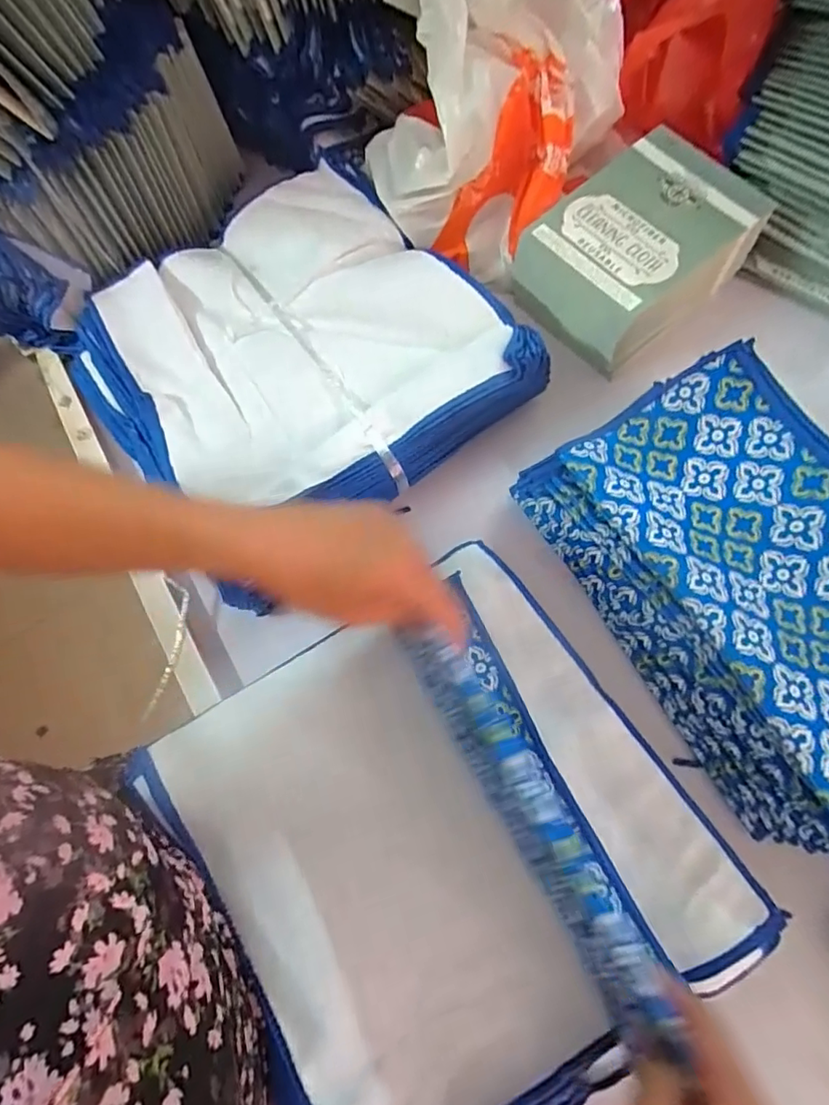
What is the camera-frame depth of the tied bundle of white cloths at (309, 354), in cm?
45.8
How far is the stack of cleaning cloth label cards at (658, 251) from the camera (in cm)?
46.2
